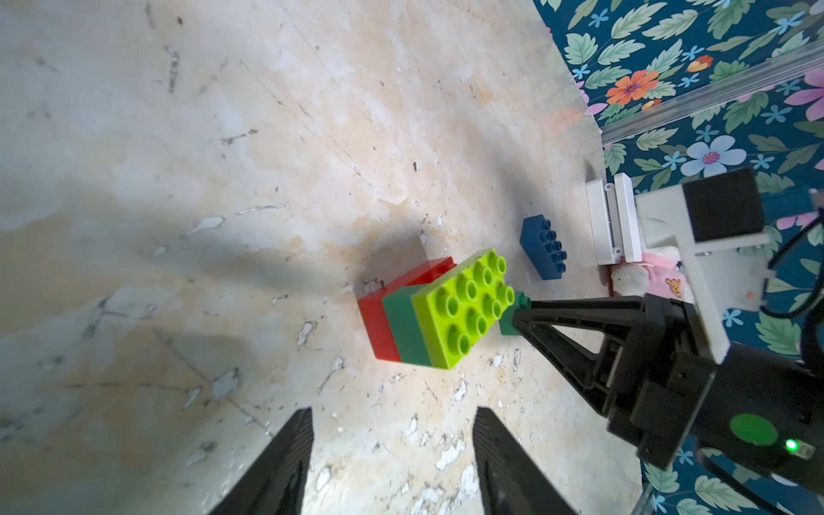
**Moving straight at a fixed speed, which of the lime-green brick near x=463, y=307 or the loose blue brick near x=543, y=245 would take the camera fewer seconds to touch?**
The lime-green brick.

**Does the lime-green brick near x=463, y=307 fail to be nearer the camera than the loose blue brick near x=543, y=245?**
No.

